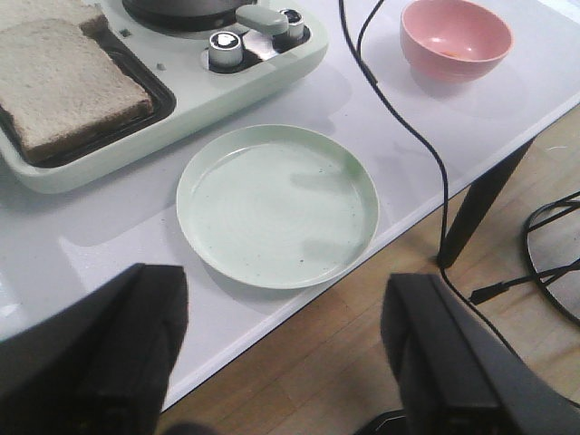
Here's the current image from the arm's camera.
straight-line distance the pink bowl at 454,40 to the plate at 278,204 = 14 inches
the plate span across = 7 inches
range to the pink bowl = 23 inches
